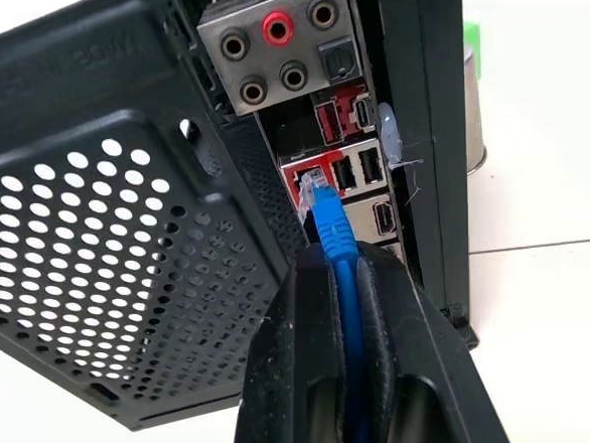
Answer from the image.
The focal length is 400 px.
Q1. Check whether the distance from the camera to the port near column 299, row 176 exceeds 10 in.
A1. No

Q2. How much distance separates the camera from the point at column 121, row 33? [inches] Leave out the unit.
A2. 3.4

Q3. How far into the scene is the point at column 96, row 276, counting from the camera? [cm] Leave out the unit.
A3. 13.0

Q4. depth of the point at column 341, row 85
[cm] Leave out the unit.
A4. 10.3

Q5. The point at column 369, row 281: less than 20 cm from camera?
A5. Yes

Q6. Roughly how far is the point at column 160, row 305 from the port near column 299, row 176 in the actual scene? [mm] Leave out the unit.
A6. 72

